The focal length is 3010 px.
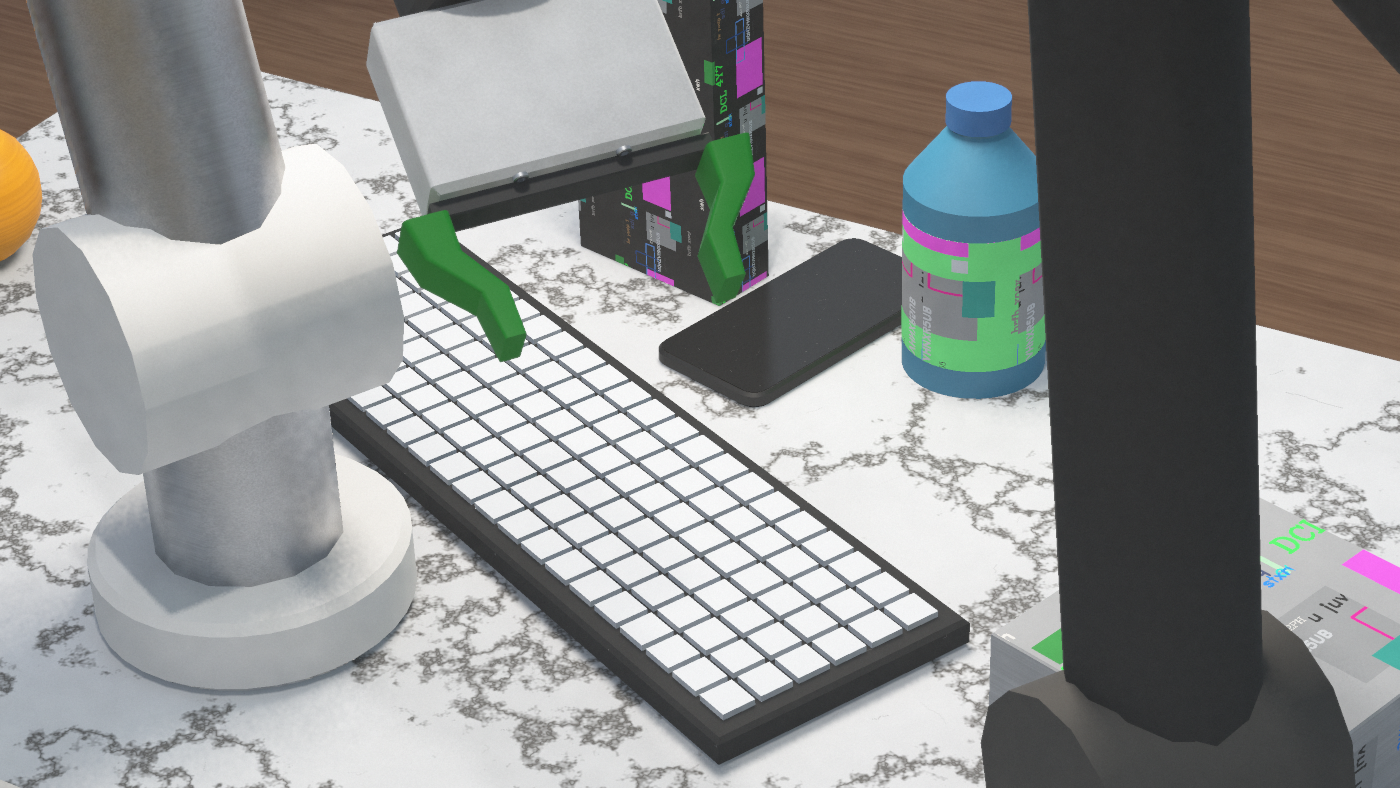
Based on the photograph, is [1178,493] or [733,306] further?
[733,306]

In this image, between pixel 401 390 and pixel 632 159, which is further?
pixel 401 390

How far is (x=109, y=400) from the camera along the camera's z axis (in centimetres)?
120.1

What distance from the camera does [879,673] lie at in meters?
1.237

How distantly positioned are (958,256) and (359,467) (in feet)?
0.952

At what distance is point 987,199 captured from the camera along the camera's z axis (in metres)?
1.369

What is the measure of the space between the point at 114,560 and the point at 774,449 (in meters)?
0.309

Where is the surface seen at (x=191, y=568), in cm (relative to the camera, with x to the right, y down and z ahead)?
(-21.2, 7.3, 125.7)

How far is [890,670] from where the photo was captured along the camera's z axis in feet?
4.070

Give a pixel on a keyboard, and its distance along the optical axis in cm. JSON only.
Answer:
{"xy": [639, 526], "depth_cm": 131.5}

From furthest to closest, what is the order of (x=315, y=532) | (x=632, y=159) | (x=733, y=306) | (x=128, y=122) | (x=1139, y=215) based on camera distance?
(x=733, y=306) > (x=315, y=532) > (x=128, y=122) > (x=632, y=159) > (x=1139, y=215)

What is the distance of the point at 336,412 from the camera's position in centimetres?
140.6

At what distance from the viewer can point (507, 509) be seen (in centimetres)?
132.8

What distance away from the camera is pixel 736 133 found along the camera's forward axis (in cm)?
145.9

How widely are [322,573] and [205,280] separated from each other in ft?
0.500

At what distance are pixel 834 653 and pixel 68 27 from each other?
395 mm

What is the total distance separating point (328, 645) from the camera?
1.251 metres

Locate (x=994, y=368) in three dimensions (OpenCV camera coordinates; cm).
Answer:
(13.8, -1.2, 141.4)
